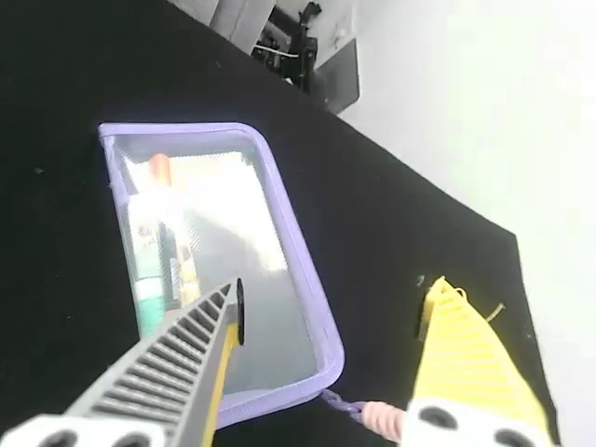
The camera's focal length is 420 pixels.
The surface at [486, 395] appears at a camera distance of 0.087 m.
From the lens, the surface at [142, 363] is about 0.089 m away.
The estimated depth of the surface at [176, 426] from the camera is 0.075 m.
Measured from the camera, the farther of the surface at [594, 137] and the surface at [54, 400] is the surface at [594, 137].
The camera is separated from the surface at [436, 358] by 0.099 m.
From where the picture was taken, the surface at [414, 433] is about 0.072 m away.
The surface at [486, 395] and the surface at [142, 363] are 0.072 m apart.
